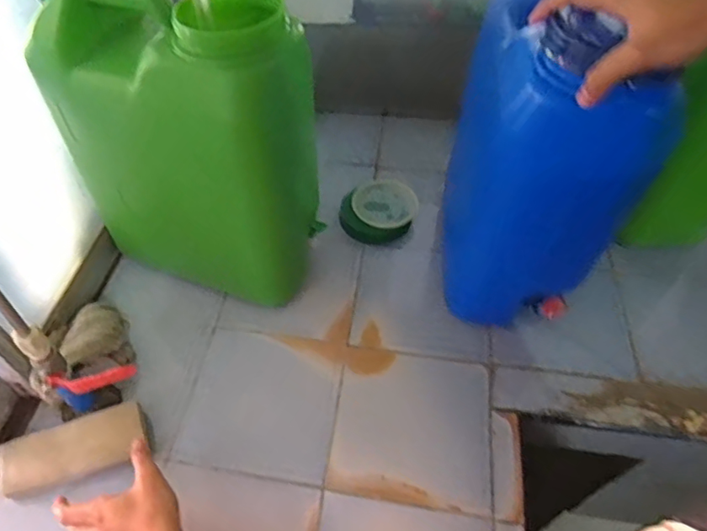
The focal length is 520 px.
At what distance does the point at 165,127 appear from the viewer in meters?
0.554

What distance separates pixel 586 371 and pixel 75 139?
747 mm

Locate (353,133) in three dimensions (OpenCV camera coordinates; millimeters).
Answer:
(-1, -264, 1042)

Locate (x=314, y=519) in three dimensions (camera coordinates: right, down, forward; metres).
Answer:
(-0.046, 0.296, 0.603)

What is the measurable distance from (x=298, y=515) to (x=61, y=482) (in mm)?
287

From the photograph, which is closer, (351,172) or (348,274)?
(348,274)

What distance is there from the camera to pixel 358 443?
26.07 inches

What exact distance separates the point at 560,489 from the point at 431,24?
893 mm

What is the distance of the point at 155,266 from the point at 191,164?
0.941 feet

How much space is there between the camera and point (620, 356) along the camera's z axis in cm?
76.3

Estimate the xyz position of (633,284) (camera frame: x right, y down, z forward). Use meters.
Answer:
(0.430, 0.029, 0.832)

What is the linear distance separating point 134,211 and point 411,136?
59.1 centimetres

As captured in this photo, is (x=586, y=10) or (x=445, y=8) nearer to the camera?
(x=586, y=10)

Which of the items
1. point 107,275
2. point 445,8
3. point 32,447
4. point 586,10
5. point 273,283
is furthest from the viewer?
point 445,8

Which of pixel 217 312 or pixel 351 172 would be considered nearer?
pixel 217 312

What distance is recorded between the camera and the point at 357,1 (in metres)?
0.958

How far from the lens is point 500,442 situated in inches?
26.52

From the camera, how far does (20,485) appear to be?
0.597 meters

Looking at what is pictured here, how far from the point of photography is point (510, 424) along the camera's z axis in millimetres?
688

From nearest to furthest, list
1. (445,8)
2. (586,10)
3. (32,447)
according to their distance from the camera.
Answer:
(586,10)
(32,447)
(445,8)

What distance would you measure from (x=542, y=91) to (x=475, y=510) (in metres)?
0.464

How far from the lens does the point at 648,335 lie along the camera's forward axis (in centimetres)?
76.9

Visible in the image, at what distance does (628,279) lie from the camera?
0.842m
